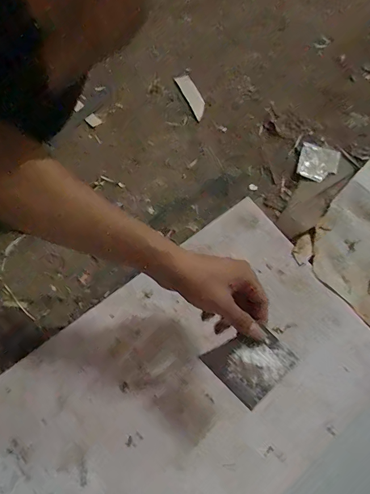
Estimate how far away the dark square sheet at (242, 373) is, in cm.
38.1
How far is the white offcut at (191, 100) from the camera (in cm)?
61.7
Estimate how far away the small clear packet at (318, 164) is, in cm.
57.6
